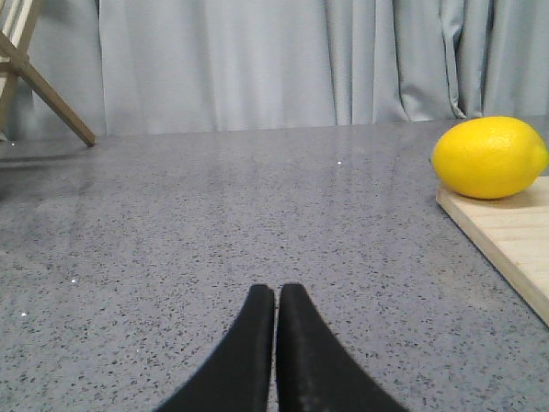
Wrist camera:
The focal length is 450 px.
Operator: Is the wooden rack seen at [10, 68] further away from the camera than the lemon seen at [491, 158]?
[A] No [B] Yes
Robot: [B] Yes
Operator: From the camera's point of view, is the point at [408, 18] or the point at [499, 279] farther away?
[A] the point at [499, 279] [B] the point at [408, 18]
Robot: [B] the point at [408, 18]
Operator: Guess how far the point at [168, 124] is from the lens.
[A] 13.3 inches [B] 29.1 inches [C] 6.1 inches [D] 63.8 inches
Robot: [B] 29.1 inches
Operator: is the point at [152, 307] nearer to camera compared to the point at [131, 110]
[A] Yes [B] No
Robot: [A] Yes
